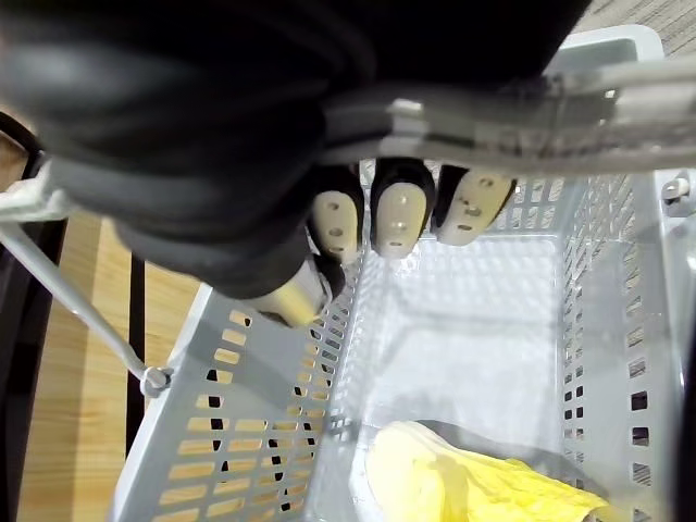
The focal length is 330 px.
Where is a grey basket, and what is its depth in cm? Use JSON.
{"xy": [525, 342], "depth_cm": 28.9}
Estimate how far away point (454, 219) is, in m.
0.096
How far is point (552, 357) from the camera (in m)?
0.276
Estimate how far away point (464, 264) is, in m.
0.335
